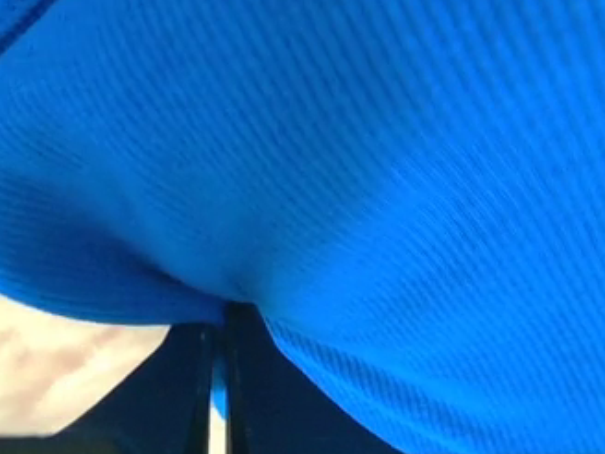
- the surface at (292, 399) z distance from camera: 8.8 cm
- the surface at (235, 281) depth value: 12.2 cm
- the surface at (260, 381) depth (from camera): 9.4 cm
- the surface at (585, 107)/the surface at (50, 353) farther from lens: The surface at (50, 353)
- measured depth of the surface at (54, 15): 9.8 cm
